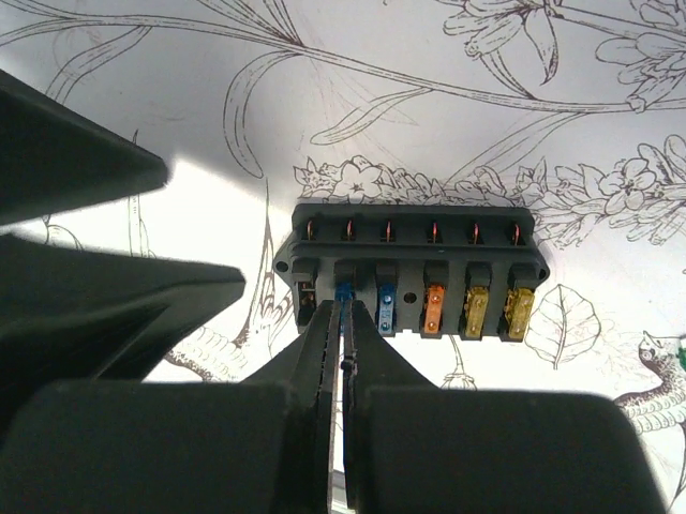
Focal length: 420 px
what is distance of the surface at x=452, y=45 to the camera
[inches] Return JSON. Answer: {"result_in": 5.4}
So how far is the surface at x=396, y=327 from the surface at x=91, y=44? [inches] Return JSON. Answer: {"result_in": 6.1}
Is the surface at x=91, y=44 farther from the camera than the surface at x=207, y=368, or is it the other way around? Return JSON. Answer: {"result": "surface at x=207, y=368"}
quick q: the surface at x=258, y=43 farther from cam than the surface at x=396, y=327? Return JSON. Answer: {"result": false}
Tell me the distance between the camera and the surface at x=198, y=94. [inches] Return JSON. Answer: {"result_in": 6.1}
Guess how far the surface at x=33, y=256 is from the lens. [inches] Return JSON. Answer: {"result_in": 2.9}
